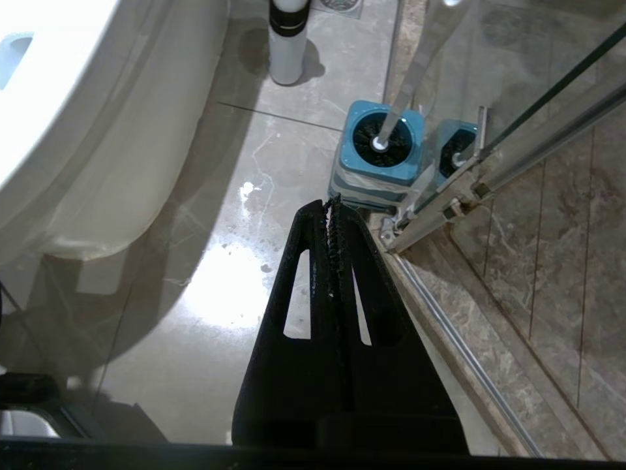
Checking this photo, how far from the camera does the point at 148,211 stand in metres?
0.604

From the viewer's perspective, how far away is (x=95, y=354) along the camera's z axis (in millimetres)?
578

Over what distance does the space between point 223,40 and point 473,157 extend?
1.749 feet

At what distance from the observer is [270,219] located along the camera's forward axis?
652mm

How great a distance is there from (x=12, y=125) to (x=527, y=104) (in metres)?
0.353

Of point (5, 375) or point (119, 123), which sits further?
point (5, 375)

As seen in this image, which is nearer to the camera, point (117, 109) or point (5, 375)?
point (117, 109)

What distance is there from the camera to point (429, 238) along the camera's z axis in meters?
0.610

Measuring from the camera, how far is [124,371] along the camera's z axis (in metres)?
0.575

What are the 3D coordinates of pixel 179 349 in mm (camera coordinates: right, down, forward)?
(-192, 163, 589)

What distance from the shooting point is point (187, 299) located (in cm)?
60.8

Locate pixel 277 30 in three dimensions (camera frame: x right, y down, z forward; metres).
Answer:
(-0.052, -0.290, 0.595)

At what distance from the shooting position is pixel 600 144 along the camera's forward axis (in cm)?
71.8

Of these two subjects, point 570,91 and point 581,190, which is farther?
point 581,190

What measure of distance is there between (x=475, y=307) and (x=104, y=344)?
526mm

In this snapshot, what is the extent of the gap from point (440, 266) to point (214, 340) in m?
0.338

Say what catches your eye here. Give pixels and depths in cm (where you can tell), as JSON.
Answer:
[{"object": "brush", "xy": [387, 133], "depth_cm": 51.1}, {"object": "cleaner", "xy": [287, 39], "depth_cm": 60.6}, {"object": "glass partition", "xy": [550, 98]}]

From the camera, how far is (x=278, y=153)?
68.0 cm
